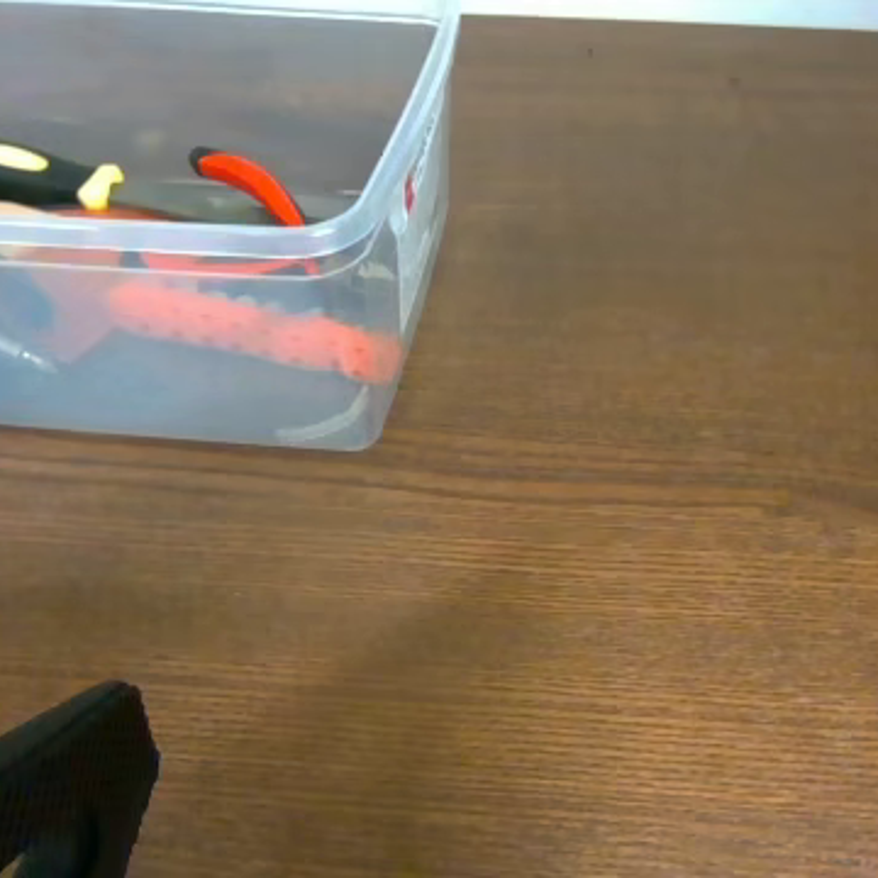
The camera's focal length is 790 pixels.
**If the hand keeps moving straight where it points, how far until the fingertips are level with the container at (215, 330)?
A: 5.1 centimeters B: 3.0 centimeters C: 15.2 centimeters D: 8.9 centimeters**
C

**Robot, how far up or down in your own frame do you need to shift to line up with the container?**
0.3 centimeters up

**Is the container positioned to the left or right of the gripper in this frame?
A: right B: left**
B

